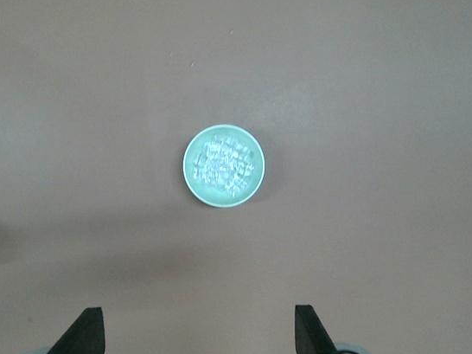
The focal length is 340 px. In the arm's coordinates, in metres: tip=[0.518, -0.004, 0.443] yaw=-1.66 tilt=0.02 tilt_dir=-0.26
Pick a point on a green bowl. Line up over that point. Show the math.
Green bowl: at (205, 191)
Going straight down, the gripper lands at: (212, 204)
Offset right in the picture ≈ -0.012 m
Offset up in the picture ≈ 0.019 m
Picture right, in the arm's axes = (cos(yaw), sin(yaw)) = (cos(-1.66), sin(-1.66)) = (-0.089, -0.996)
Picture up, in the arm's axes = (-sin(yaw), cos(yaw)) = (0.996, -0.089)
Move = offset right × picture right + offset up × picture up = -0.012 × (-0.089, -0.996) + 0.019 × (0.996, -0.089) = (0.020, 0.010) m
Target = tip + move = (0.518, -0.004) + (0.020, 0.010) = (0.538, 0.006) m
Distance to move = √(0.020² + 0.010²) = 0.022 m
Lined up before moving (within 0.02 m)? 0.022 ≥ 0.02, so no
